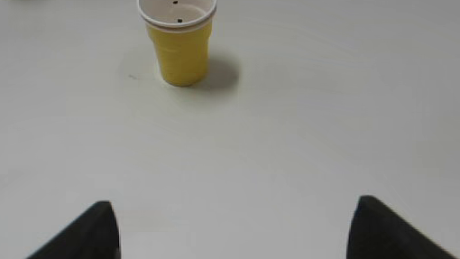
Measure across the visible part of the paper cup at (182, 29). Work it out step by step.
Actual size ≈ 5.8 cm
Edges: (152, 40), (213, 19)
Size in pixels = √((213 − 152)² + (40 − 19)²) = 65 px
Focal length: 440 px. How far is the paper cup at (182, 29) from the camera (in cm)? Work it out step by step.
Depth = focal length × actual size ÷ size in pixels = 440 × 5.8 ÷ 65 = 39.3 cm
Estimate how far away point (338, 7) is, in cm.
52.9
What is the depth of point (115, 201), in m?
0.36
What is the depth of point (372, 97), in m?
0.44
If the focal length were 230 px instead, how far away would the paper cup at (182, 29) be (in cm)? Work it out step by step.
Depth = focal length × actual size ÷ size in pixels = 230 × 5.8 ÷ 65 = 20.5 cm
